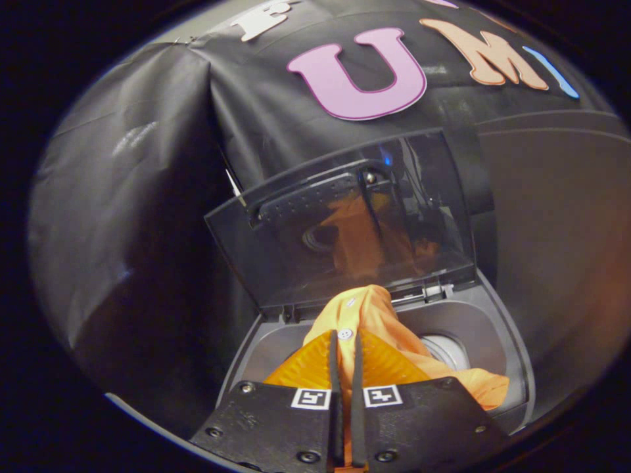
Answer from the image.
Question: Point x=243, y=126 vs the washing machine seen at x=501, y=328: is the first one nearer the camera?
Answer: no

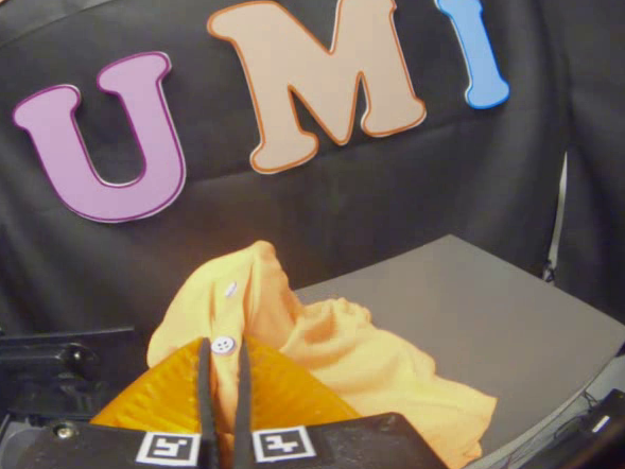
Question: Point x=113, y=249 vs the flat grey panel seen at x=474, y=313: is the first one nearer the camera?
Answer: no

